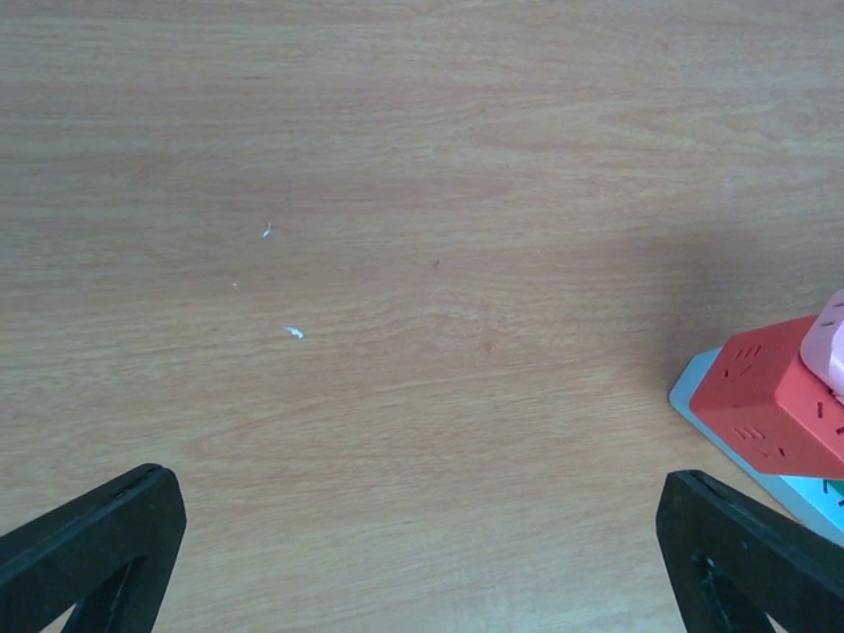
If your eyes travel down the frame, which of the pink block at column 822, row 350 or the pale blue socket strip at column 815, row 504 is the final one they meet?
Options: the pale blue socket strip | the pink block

the pale blue socket strip

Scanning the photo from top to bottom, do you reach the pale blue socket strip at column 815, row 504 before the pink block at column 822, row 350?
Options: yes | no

no

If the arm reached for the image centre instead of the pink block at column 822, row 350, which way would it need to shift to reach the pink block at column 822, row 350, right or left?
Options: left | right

right

